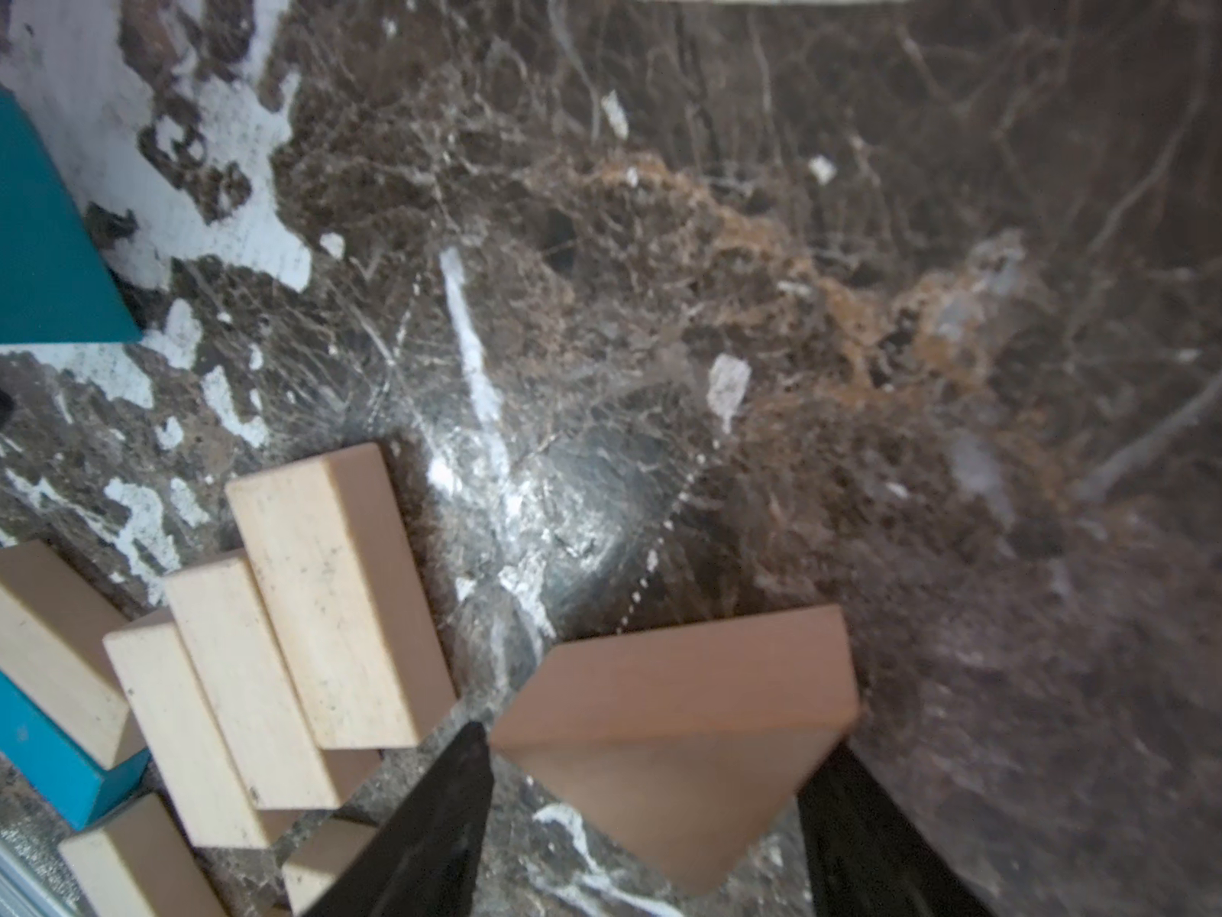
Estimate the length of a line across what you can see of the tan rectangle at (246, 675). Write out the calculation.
Physical size ≈ 6.2 cm
Edge pixels: (178, 573), (335, 807)
Size in the image = sqrt((335 - 178)^2 + (807 - 573)^2) = 282 px
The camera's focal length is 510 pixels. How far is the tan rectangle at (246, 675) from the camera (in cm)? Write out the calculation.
Depth = focal length * physical size / size in the image = 510 * 6.2 / 282 = 11.2 cm
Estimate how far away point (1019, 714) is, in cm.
8.8
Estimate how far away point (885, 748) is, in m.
0.095
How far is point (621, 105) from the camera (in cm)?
8.4
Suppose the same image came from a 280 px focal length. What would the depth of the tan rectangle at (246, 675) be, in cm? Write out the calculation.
Depth = focal length * physical size / size in the image = 280 * 6.2 / 282 = 6.2 cm
